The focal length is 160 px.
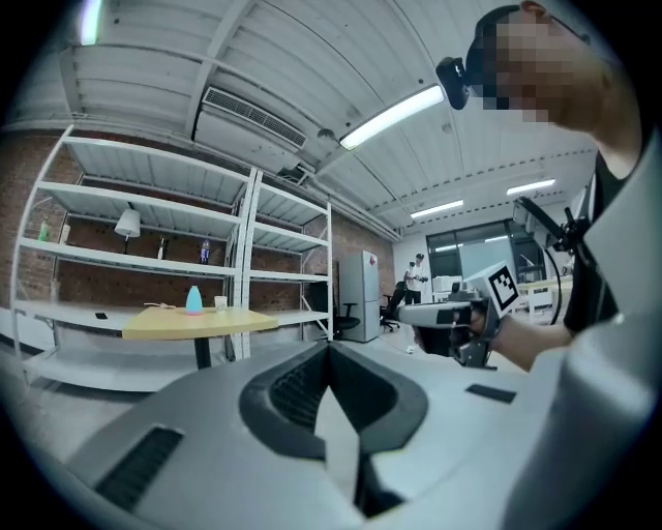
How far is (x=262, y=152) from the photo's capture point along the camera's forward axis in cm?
162.7

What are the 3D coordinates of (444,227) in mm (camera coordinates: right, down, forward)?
(3460, -1136, 4038)

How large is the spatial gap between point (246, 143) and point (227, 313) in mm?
1895

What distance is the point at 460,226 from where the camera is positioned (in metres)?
3.72

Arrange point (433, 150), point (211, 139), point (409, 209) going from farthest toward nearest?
point (409, 209) > point (433, 150) > point (211, 139)

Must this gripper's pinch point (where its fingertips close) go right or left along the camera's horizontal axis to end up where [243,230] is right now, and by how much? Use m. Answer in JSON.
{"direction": "left", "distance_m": 0.706}

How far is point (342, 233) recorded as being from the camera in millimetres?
3202

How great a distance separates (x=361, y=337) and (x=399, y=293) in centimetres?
117.3

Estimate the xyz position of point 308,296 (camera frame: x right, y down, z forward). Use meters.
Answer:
(-0.306, 0.470, 2.265)

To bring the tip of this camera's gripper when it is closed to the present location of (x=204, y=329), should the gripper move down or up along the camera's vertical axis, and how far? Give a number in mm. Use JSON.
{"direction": "down", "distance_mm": 167}

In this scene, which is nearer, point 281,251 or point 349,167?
point 281,251

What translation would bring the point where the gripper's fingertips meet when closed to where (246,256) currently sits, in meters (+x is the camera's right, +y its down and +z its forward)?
(-0.671, -0.122, 1.057)

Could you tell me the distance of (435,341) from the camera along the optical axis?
0.673ft

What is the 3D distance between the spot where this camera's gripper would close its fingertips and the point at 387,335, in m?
2.94

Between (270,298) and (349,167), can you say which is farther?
(349,167)

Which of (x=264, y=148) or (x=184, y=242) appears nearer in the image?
(x=184, y=242)

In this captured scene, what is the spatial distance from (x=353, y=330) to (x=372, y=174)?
270.7 cm

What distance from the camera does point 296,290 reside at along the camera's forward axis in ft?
7.23

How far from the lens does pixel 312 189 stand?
2356 millimetres

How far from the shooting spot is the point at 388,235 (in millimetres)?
4404

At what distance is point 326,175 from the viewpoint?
255.7 cm

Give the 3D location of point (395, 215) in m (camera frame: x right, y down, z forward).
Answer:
(1.799, -1.335, 3.968)

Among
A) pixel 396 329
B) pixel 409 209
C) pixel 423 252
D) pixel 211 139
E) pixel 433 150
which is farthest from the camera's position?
pixel 423 252

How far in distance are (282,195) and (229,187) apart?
554 mm

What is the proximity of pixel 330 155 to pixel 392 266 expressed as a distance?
3.83 meters

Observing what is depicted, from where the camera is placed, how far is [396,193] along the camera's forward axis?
301.2cm

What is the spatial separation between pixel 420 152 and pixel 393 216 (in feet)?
7.19
